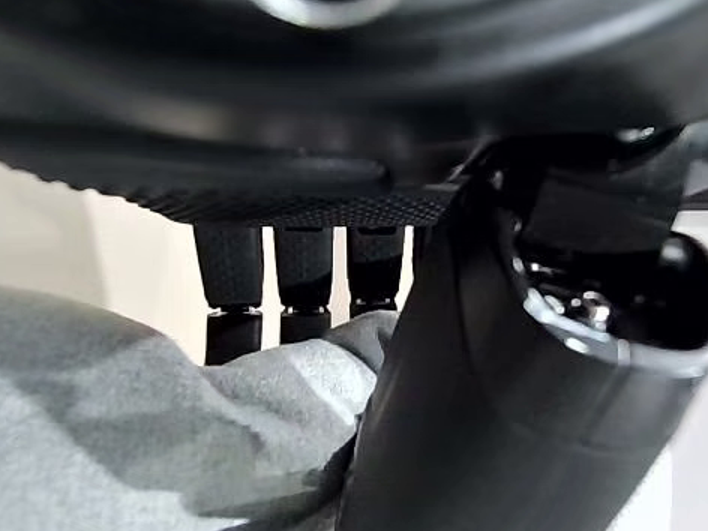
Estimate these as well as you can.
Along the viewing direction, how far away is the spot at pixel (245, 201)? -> Around 8.3 cm.
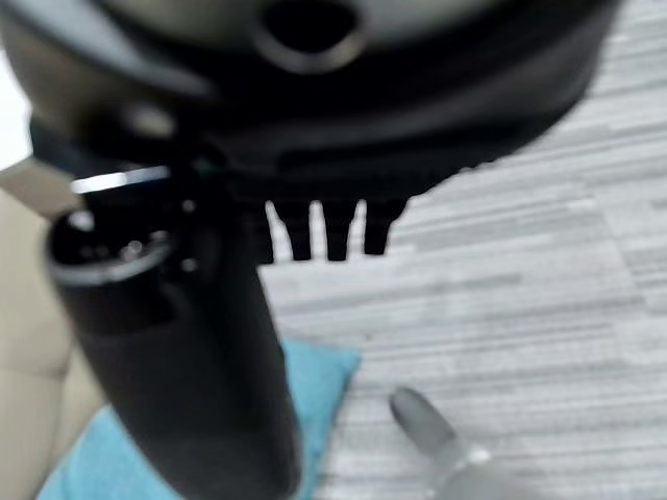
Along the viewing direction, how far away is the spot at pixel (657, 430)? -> Around 46.8 cm.
